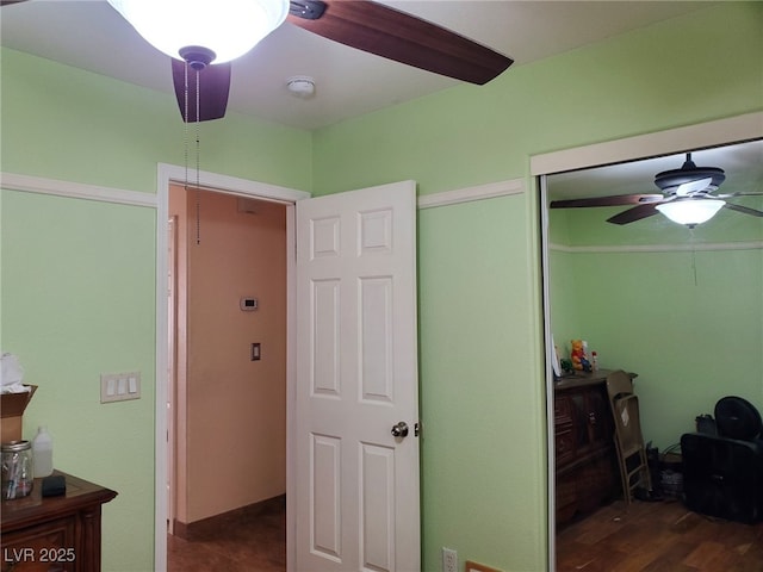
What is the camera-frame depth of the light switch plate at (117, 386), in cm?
237.5
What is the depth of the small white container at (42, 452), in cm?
202.0
